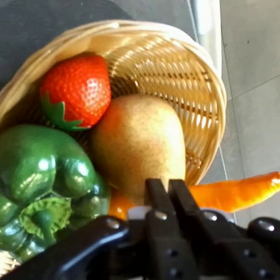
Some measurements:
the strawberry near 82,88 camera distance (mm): 190
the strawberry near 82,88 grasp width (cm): 4.2
